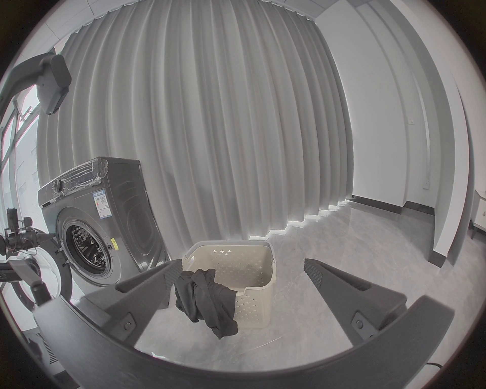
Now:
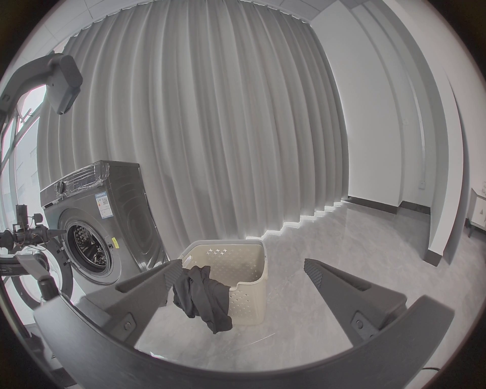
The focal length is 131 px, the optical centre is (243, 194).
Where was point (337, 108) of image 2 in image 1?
[342, 106]
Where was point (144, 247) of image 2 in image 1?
[145, 248]
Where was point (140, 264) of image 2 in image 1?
[140, 265]
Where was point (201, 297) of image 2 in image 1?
[206, 302]
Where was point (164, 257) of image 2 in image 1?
[165, 258]
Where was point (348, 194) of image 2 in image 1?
[353, 193]
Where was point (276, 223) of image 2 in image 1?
[280, 223]
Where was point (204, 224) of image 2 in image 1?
[206, 223]
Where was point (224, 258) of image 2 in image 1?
[229, 259]
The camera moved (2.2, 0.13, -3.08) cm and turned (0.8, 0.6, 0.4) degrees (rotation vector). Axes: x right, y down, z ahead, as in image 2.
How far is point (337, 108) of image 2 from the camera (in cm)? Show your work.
Match in image 1: (342, 106)
Lens distortion: too large to triangulate
Estimated depth ≈ 127.6 cm
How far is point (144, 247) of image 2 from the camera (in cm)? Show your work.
Match in image 1: (145, 248)
Lens distortion: too large to triangulate
Estimated depth ≈ 58.0 cm
